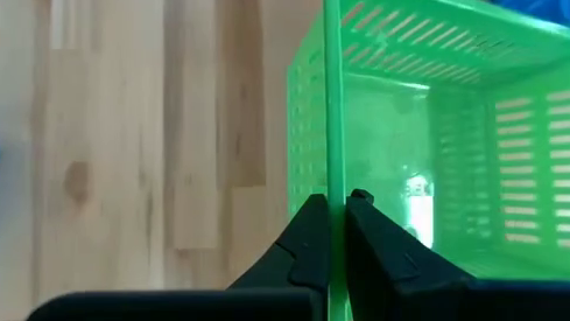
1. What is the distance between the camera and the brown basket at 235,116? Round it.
I don't see any brown basket in this image.
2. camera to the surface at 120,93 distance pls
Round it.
Approx. 32cm
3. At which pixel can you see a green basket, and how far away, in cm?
465,156, 22cm
